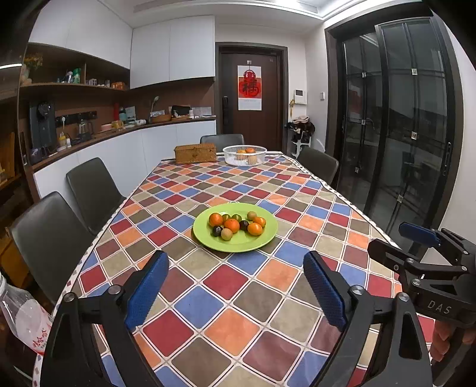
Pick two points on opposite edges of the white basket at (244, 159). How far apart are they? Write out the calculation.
Actual size: about 23.2 cm
Edges: (224, 155), (265, 155)
Size in pixels = 265 - 224 = 41 px
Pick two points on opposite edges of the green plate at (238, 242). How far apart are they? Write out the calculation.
Actual size: about 21.9 cm
Edges: (192, 227), (277, 227)
Size in pixels = 277 - 192 = 85 px
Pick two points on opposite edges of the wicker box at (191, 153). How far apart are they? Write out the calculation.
Actual size: about 24.8 cm
Edges: (175, 155), (216, 151)
Size in pixels = sqrt((216 - 175)^2 + (155 - 151)^2) = 41 px
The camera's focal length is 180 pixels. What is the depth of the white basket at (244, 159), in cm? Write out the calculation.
Depth = focal length * actual size / size in pixels = 180 * 23.2 / 41 = 101.9 cm
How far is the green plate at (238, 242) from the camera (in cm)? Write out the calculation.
Depth = focal length * actual size / size in pixels = 180 * 21.9 / 85 = 46.4 cm
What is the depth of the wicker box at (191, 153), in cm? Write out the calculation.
Depth = focal length * actual size / size in pixels = 180 * 24.8 / 41 = 108.9 cm
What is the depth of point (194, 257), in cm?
39.6
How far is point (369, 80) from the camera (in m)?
1.064
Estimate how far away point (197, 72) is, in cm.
161.7
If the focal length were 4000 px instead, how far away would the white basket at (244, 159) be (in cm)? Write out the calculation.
Depth = focal length * actual size / size in pixels = 4000 * 23.2 / 41 = 2263.4 cm
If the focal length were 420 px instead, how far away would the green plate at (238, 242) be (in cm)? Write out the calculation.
Depth = focal length * actual size / size in pixels = 420 * 21.9 / 85 = 108.2 cm
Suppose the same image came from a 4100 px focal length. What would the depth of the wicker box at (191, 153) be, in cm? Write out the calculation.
Depth = focal length * actual size / size in pixels = 4100 * 24.8 / 41 = 2480.0 cm
